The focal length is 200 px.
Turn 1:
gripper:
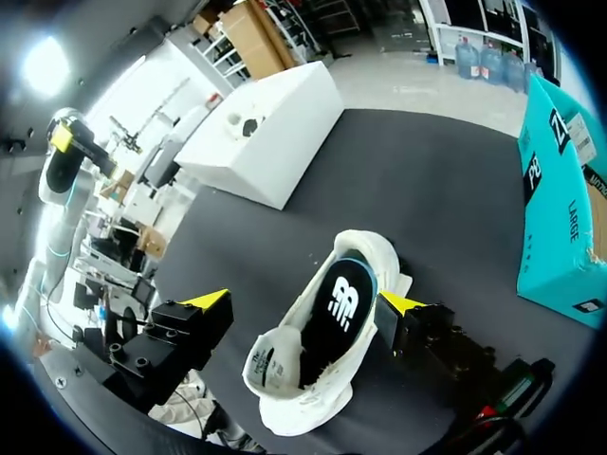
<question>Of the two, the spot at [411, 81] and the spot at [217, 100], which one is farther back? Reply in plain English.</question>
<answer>Of the spot at [411, 81] and the spot at [217, 100], the camera is farther from the spot at [217, 100].</answer>
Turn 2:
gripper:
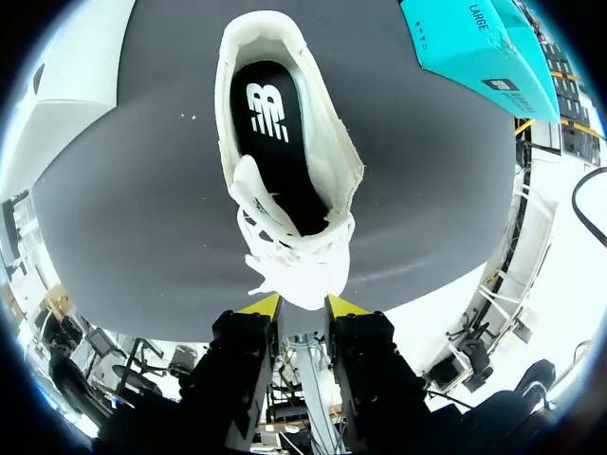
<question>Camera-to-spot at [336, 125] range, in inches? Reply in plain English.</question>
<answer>The spot at [336, 125] is at a depth of 4.5 inches.</answer>
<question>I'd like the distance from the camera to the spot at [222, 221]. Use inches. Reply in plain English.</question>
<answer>The spot at [222, 221] lies at roughly 8.6 inches from the camera.</answer>
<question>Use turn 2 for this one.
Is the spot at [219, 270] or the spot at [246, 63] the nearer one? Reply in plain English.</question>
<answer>Weighing the spot at [219, 270] against the spot at [246, 63] for camera distance, the nearer is the spot at [246, 63].</answer>
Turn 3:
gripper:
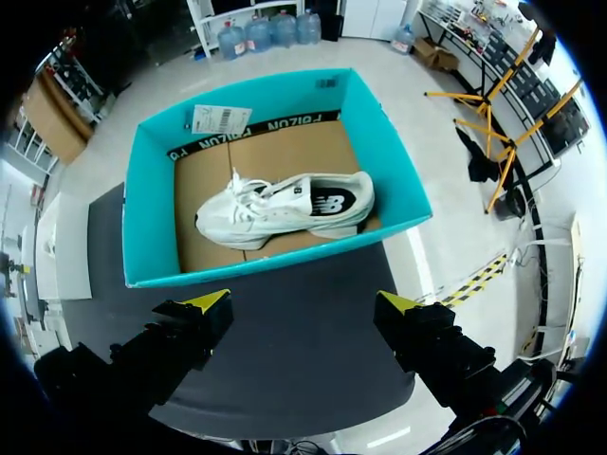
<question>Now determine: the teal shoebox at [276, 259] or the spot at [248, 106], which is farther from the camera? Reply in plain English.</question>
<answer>Comparing the teal shoebox at [276, 259] with the spot at [248, 106], the object at greater depth is the spot at [248, 106].</answer>
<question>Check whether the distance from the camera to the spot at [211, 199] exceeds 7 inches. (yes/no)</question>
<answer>Yes.</answer>
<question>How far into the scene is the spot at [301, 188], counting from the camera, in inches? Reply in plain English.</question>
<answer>The image puts the spot at [301, 188] at a depth of 10.1 inches.</answer>
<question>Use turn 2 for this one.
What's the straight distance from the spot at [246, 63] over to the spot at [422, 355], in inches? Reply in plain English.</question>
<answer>A straight line from the spot at [246, 63] to the spot at [422, 355] would be 140.8 inches long.</answer>
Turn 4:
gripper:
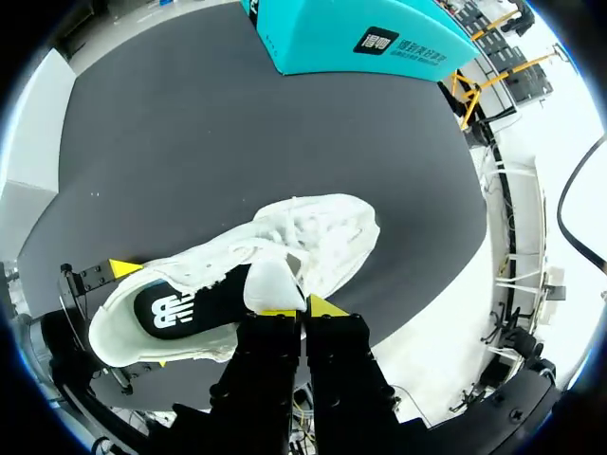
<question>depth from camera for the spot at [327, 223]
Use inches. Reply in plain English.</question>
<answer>The spot at [327, 223] has a depth from the camera of 6.7 inches.</answer>
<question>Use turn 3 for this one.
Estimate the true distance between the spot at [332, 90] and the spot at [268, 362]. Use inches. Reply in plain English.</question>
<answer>The real-world distance between the spot at [332, 90] and the spot at [268, 362] is approximately 20.3 inches.</answer>
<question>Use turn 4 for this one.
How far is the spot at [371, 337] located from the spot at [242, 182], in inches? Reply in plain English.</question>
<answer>From the spot at [371, 337] to the spot at [242, 182] it is 10.6 inches.</answer>
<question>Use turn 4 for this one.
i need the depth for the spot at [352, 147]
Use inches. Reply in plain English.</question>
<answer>The image puts the spot at [352, 147] at a depth of 9.5 inches.</answer>
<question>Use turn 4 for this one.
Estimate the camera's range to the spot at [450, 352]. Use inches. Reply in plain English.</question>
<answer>The distance between the lens and the spot at [450, 352] is 53.4 inches.</answer>
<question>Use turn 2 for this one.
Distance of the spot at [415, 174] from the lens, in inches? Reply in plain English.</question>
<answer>The image puts the spot at [415, 174] at a depth of 9.4 inches.</answer>
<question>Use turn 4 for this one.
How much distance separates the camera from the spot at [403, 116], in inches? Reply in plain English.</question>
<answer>Looking through the camera, the spot at [403, 116] is about 10.6 inches away.</answer>
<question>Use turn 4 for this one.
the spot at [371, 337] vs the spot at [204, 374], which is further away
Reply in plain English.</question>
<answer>As for the spot at [371, 337] and the spot at [204, 374], the farther away is the spot at [371, 337].</answer>
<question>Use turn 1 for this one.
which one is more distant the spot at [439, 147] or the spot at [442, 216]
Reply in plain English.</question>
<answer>Out of the spot at [439, 147] and the spot at [442, 216], the one further from the camera is the spot at [439, 147].</answer>
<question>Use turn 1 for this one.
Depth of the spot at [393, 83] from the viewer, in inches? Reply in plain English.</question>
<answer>By my estimate, the spot at [393, 83] is 62.9 inches from the camera.</answer>
